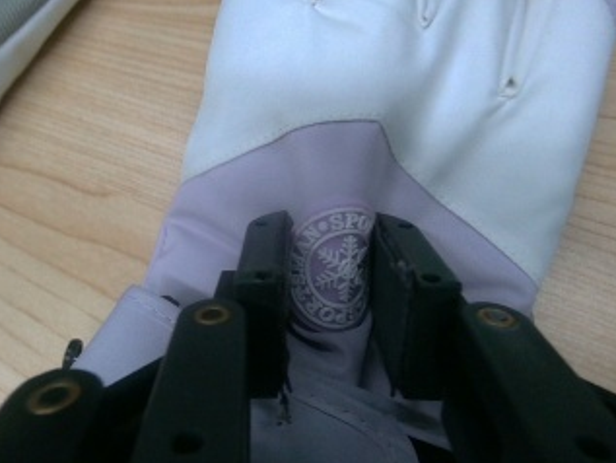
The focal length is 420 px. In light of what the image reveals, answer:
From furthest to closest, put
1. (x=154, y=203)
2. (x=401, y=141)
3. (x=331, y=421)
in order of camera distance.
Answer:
1. (x=154, y=203)
2. (x=401, y=141)
3. (x=331, y=421)

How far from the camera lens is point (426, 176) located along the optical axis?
10.4 cm

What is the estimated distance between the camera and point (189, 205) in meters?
0.112

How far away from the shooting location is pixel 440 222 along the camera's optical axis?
103 millimetres

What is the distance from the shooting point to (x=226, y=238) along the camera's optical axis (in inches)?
4.25

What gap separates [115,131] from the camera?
0.477ft

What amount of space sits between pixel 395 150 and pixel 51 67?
0.139 m

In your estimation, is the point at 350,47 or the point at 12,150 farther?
the point at 12,150

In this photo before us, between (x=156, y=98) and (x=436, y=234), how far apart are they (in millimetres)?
109

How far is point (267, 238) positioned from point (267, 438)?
3.8 cm

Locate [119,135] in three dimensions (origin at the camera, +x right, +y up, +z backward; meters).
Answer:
(-0.066, 0.034, -0.145)

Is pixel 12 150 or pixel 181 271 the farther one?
pixel 12 150

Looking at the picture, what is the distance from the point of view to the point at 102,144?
14.4 cm

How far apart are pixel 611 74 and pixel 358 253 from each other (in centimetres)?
11.9

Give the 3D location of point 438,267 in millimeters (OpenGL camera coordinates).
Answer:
(23, -6, -77)

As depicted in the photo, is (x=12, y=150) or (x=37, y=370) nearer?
(x=37, y=370)

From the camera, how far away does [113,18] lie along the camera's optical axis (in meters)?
0.166

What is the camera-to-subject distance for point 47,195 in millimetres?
137

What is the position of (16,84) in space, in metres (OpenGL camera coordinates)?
(-0.112, 0.056, -0.155)

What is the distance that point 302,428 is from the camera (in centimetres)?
7.9

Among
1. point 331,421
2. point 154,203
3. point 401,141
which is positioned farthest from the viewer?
point 154,203

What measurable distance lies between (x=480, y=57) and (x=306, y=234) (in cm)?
6.2

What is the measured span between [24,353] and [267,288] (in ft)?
0.305
